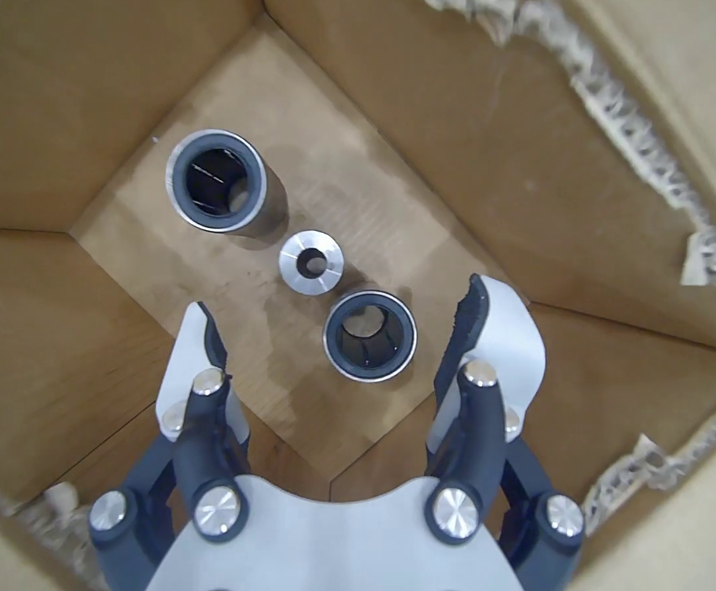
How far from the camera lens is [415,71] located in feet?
0.446

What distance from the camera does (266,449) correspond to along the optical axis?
225 millimetres

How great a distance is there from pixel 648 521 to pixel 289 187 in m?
0.249

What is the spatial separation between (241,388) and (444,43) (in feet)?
0.798

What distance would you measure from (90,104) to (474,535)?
25.0 cm

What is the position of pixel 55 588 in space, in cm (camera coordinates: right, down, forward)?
(-10.2, 10.0, 8.9)

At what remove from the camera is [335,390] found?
24.5 cm

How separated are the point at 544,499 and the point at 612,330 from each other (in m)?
0.132

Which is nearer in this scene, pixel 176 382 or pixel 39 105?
pixel 176 382

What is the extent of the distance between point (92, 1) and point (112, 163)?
0.110 m

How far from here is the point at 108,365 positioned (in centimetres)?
16.8

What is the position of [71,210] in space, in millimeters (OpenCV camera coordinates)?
(-205, -61, 207)

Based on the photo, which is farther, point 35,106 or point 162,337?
point 162,337

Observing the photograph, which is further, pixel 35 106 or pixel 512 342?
pixel 35 106

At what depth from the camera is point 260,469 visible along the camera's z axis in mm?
202

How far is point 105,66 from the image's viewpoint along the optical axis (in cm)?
14.8

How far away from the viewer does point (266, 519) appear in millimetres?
56

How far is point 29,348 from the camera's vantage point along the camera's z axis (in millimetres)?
136

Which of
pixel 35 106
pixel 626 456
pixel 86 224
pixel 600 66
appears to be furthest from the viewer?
pixel 86 224

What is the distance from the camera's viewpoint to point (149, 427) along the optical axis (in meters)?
0.160

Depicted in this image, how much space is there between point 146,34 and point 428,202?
0.194 m

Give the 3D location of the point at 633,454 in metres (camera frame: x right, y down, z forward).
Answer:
(0.098, 0.057, 0.106)

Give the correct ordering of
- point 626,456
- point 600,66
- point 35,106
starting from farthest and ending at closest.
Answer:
point 35,106, point 626,456, point 600,66
